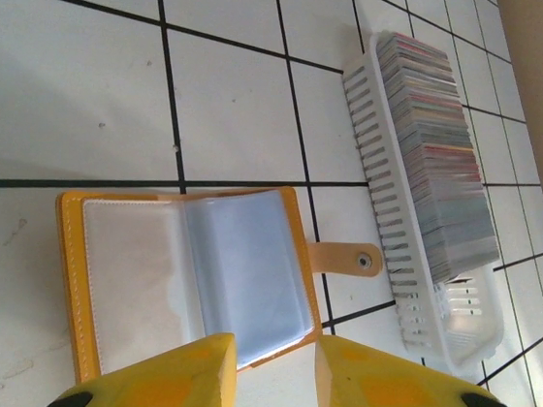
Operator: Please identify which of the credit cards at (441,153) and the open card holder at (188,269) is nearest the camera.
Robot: Looks like the open card holder.
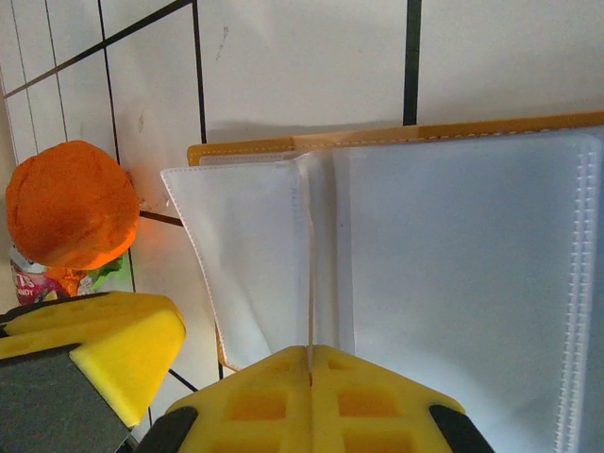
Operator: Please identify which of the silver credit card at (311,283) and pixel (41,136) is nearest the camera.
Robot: Looks like the silver credit card at (311,283).
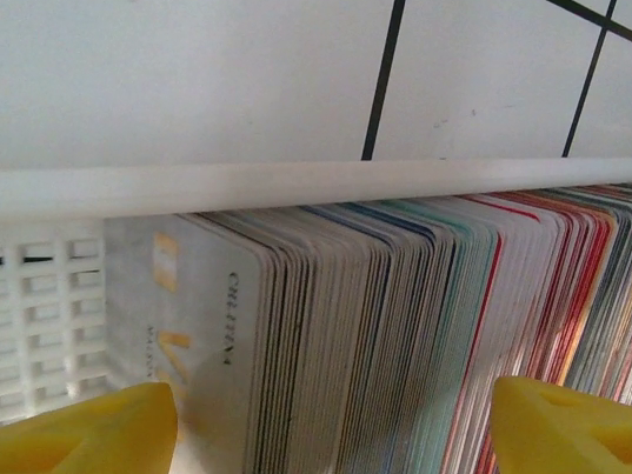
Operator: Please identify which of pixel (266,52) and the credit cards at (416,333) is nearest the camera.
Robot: Looks like the credit cards at (416,333).
